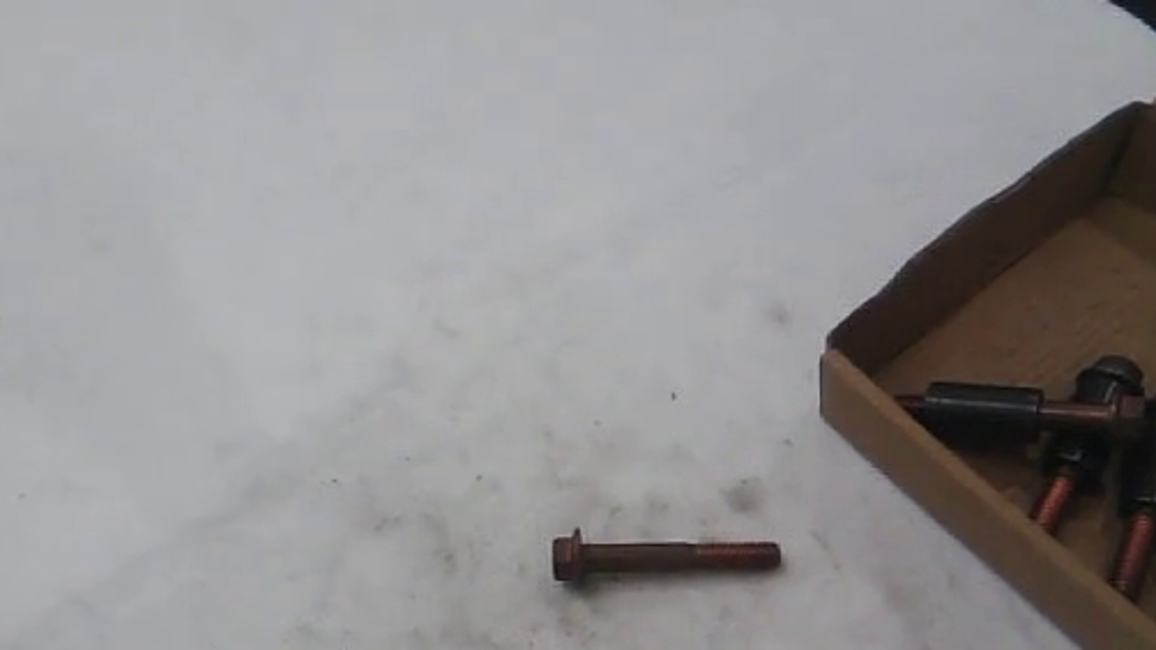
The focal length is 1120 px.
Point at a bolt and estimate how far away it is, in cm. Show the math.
Pixel: (666, 556)
Edge pixels: (554, 560), (774, 542)
Size in the image = √((774 − 554)² + (560 − 542)²) = 221 px
Actual size ≈ 7.2 cm
Depth = focal length × actual size / size in the image = 1120 × 7.2 / 221 = 36.5 cm
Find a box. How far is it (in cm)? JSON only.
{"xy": [982, 510], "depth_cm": 33.3}
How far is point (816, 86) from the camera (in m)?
0.459
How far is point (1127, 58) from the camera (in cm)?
44.0
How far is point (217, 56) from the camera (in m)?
0.525
